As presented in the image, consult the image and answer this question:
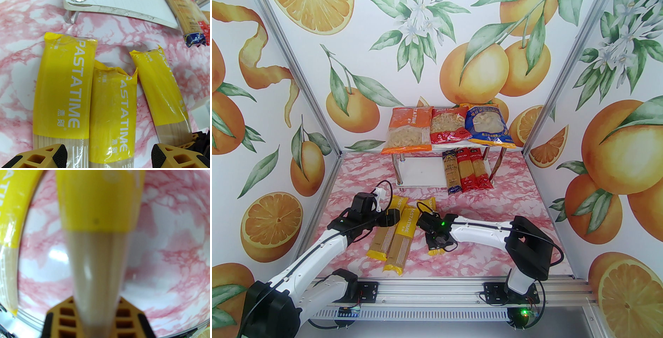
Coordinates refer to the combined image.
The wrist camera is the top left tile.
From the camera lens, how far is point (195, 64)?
370 millimetres

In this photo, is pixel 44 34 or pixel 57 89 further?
pixel 44 34

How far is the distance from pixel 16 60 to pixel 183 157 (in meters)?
0.239

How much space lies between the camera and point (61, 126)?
0.508 feet

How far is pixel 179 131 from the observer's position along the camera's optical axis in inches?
8.13

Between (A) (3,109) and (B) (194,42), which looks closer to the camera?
(A) (3,109)

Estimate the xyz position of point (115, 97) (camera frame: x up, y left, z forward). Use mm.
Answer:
(-19, -15, 192)

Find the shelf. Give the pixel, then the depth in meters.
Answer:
(124, 4), 0.194 meters

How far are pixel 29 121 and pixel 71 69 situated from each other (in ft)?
0.331

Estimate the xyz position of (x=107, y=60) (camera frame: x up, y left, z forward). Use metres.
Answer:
(0.043, -0.005, 0.234)

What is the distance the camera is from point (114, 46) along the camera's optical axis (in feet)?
0.810

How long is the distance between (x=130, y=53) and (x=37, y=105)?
0.590 ft

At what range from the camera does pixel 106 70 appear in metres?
0.206

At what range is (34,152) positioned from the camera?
0.069 m

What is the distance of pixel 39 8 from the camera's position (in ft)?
0.658

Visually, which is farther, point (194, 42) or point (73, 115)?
point (194, 42)

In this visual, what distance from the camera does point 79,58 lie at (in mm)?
183

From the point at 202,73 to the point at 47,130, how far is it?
0.507 metres
